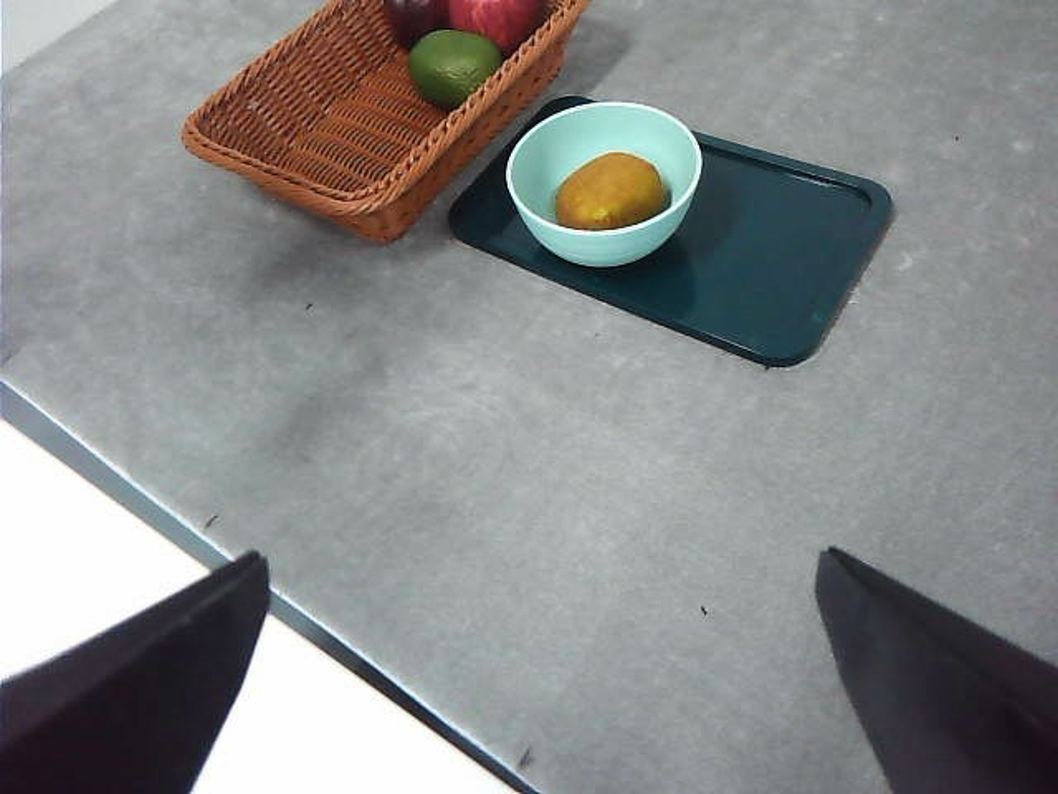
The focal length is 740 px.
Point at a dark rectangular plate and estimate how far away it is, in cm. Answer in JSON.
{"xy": [777, 247], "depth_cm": 47.8}
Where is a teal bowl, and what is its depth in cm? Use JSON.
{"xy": [582, 234], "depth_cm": 44.0}
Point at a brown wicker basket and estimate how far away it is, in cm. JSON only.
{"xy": [329, 124], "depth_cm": 59.4}
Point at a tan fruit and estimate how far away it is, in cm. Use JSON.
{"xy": [612, 191], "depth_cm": 46.2}
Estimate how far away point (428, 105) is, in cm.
59.1
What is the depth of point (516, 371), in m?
0.454
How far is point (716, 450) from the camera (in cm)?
40.8
